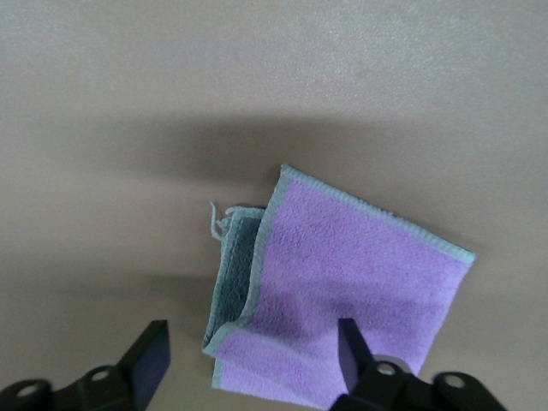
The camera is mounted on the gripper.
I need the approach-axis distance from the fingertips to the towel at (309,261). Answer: roughly 0.5 cm
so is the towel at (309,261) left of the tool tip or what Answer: no
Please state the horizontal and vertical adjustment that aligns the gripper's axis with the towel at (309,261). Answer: right 2.8 cm, then up 3.2 cm
